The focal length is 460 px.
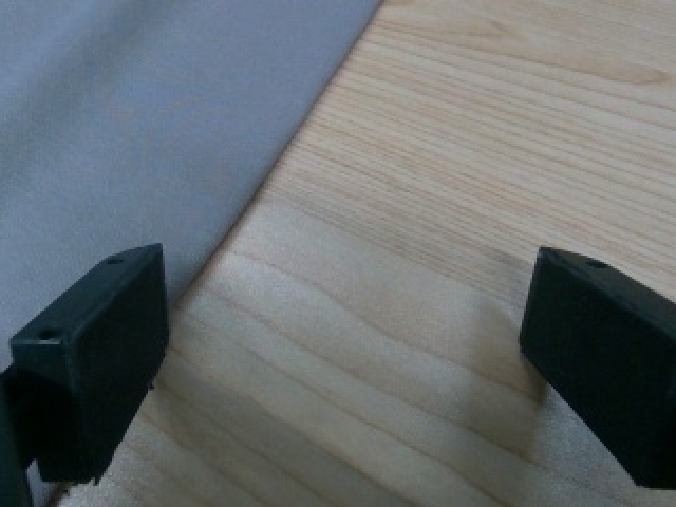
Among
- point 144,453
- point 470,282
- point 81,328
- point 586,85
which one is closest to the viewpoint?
point 81,328

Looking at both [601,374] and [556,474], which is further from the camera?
[556,474]

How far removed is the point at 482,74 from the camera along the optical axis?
0.479 feet

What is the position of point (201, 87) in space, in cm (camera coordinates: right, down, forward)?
(-4.1, -5.0, 13.6)

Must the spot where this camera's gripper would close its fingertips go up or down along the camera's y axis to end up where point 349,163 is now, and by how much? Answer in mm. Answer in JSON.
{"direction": "up", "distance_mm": 31}

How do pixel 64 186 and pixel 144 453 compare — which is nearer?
pixel 144 453

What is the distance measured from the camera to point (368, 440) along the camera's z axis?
0.309 feet

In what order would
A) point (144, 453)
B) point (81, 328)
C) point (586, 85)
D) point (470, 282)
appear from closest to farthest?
point (81, 328), point (144, 453), point (470, 282), point (586, 85)

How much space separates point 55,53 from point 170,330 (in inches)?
3.97

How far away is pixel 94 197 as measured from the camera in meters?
0.115

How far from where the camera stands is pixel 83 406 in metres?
0.059

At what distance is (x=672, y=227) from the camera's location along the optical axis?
0.124 m

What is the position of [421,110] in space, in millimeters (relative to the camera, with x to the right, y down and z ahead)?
(24, -42, 137)

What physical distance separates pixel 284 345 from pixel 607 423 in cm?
6.0

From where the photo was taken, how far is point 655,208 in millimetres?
126

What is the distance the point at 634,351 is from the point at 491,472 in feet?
0.133

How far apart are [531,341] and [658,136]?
82 mm

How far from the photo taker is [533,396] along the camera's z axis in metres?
0.101

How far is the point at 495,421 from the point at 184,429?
0.210 ft

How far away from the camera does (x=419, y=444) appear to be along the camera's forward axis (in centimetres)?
9.5

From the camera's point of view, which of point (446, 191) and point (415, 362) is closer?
point (415, 362)

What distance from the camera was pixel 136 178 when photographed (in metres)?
0.119

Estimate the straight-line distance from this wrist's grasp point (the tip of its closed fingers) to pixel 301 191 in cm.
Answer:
2.6

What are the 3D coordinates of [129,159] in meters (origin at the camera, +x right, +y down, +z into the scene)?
(-0.057, -0.026, 0.121)

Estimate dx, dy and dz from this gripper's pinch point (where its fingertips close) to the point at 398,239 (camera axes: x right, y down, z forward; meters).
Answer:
(0.016, -0.010, 0.004)

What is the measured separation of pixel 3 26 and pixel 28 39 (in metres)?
0.012

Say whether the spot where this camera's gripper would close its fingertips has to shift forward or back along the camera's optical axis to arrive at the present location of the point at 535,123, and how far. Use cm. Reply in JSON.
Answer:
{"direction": "forward", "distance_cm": 2.5}
